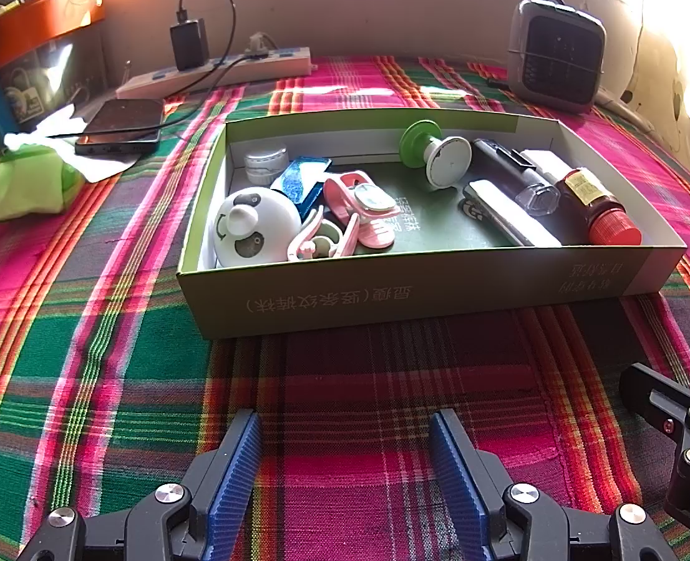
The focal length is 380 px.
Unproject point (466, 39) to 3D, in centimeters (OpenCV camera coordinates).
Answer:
(18.9, -38.7, 50.1)

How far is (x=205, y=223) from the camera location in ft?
0.53

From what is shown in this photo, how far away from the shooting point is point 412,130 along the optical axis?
0.707 feet

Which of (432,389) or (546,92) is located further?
(546,92)

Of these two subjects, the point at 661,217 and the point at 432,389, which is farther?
the point at 661,217

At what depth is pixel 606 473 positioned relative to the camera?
10.2 cm

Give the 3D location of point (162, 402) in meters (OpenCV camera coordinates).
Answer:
(-0.068, 0.044, 0.127)

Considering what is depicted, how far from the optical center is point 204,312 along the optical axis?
0.13 metres

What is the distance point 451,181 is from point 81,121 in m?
0.33

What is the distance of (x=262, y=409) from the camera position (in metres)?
0.13

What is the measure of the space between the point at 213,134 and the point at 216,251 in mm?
167

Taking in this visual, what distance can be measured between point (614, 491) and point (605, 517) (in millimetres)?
57

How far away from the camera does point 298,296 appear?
5.18 inches

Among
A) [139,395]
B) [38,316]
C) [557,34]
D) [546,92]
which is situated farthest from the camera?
[546,92]

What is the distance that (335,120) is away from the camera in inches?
9.10

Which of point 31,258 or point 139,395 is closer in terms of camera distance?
point 139,395

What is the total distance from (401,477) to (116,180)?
0.913 feet

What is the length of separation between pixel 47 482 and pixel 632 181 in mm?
436

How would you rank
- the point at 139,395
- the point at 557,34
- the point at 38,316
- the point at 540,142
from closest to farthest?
the point at 139,395 → the point at 38,316 → the point at 540,142 → the point at 557,34

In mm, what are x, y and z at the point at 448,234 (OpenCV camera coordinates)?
(53, -24, 190)

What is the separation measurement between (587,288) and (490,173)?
97 millimetres

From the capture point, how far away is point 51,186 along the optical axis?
21.1 centimetres

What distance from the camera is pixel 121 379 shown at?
133 millimetres
